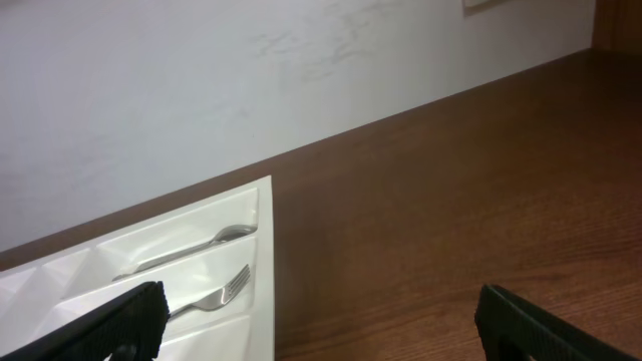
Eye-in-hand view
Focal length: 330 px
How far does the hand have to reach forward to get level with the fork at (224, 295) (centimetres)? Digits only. 19.1
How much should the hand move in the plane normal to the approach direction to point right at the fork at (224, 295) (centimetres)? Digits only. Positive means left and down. [+10.1, +18.5]
